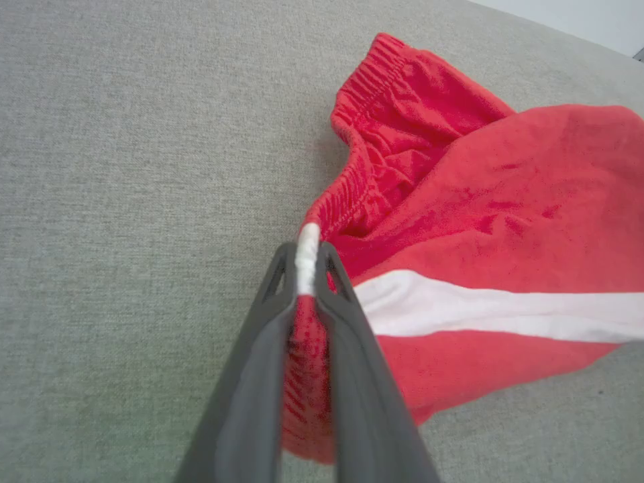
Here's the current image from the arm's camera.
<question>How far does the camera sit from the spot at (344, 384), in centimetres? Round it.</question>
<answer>About 7cm</answer>
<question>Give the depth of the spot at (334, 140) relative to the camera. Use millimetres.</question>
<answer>About 188mm</answer>
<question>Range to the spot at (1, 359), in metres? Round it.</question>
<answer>About 0.10m</answer>
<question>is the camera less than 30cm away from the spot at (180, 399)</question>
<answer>Yep</answer>
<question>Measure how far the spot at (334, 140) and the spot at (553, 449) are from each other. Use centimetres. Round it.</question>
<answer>About 19cm</answer>
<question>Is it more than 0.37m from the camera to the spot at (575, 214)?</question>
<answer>Nope</answer>
